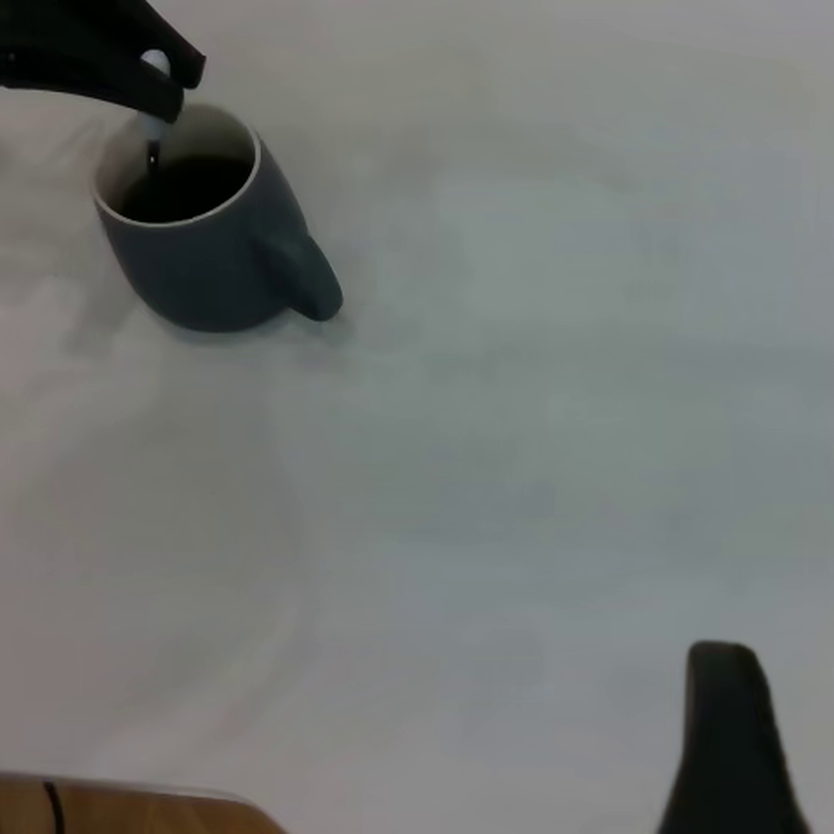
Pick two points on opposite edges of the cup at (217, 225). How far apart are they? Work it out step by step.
Actual span ≈ 8.9 cm
Endpoints: (126, 272), (289, 189)
Apparent span = sqrt((289 - 126)^2 + (272 - 189)^2) = 183 px
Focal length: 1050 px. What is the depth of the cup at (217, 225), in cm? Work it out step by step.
Distance = focal length * actual span / apparent span = 1050 * 8.9 / 183 = 51.1 cm
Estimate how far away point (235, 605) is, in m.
0.489
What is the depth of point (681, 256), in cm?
58.6
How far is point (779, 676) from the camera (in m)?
0.471
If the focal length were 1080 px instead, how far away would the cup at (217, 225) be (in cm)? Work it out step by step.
Distance = focal length * actual span / apparent span = 1080 * 8.9 / 183 = 52.5 cm
